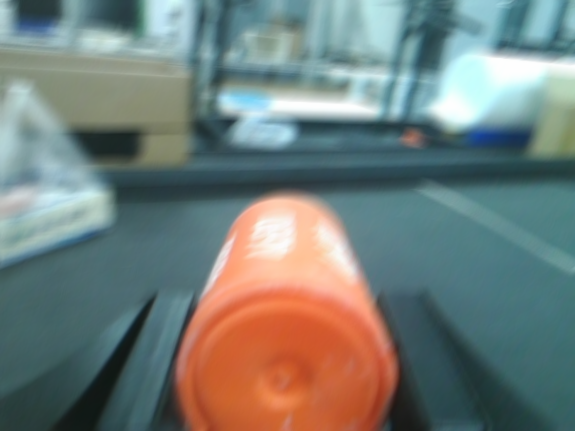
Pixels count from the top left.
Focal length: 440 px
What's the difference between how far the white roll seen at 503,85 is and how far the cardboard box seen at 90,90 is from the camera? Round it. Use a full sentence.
The additional distance from the camera to the white roll seen at 503,85, beyond the cardboard box seen at 90,90, is 70 cm.

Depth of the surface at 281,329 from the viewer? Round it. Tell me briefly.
The surface at 281,329 sits 9 cm from the camera.

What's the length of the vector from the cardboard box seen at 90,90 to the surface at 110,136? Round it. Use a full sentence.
A straight line from the cardboard box seen at 90,90 to the surface at 110,136 would be 11 cm long.

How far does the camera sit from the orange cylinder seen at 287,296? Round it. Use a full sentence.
The photo places the orange cylinder seen at 287,296 at a depth of 9 cm.

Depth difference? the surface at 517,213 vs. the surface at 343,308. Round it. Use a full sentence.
Subtracting the depth of the surface at 343,308 from that of the surface at 517,213 gives 111 cm.

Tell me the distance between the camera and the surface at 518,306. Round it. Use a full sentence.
The surface at 518,306 lies at roughly 80 cm from the camera.

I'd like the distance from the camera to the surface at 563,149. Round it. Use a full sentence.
Along the camera's viewing axis, the surface at 563,149 is 146 cm out.

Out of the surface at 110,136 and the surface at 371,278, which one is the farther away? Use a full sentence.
Looking at the surface at 110,136 and the surface at 371,278, the one further back is the surface at 110,136.

